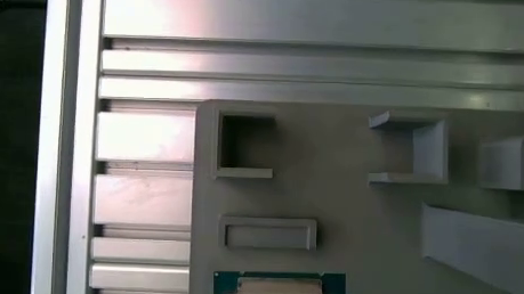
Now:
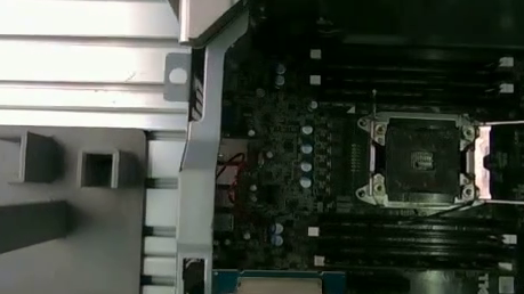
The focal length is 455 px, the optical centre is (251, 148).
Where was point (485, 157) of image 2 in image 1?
out of view
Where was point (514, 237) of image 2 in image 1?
out of view
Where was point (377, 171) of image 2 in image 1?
out of view
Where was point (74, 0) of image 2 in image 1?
out of view
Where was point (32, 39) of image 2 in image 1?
out of view
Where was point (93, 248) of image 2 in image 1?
hidden
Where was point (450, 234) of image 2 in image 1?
out of view
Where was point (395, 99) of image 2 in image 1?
out of view
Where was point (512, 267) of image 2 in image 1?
out of view
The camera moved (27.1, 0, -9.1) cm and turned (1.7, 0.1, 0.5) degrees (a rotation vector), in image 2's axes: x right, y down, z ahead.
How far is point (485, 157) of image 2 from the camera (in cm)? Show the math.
In image 1: out of view, so can't triangulate
Depth ≈ 34.6 cm
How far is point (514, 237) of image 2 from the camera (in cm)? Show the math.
In image 1: out of view, so can't triangulate
Depth ≈ 35.2 cm
